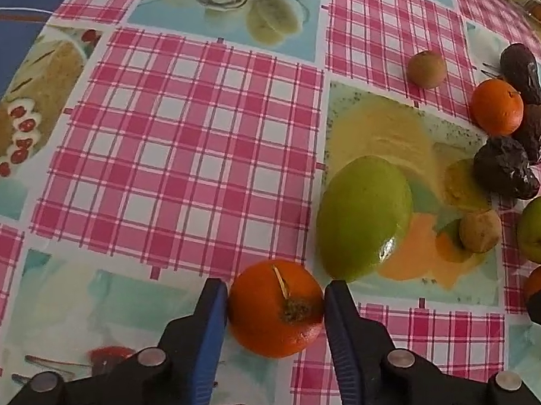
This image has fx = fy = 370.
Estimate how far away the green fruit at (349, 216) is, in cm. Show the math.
Real span: about 3.6 cm
Edge pixels: (319, 208), (406, 231)
Span in pixels = sqrt((406 - 319)^2 + (231 - 208)^2) = 90 px
Depth = focal length * real span / span in pixels = 370 * 3.6 / 90 = 14.8 cm
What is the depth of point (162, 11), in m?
0.192
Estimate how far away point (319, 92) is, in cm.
19.2
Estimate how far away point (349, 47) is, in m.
0.214
